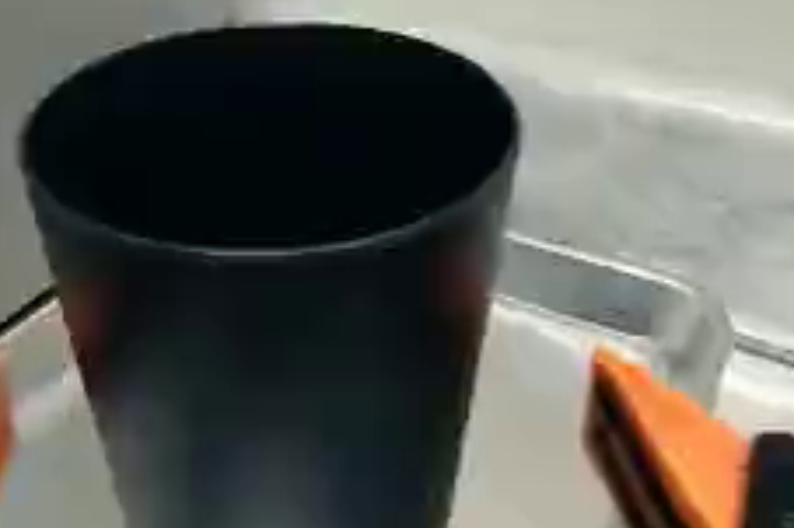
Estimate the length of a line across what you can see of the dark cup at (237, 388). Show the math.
Real size ≈ 6.9 cm
Edges: (78, 360), (460, 429)
Size in the image = √((460 − 78)² + (429 − 360)²) = 388 px
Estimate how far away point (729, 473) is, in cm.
13.4
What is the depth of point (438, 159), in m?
0.170
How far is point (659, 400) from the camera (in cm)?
15.9
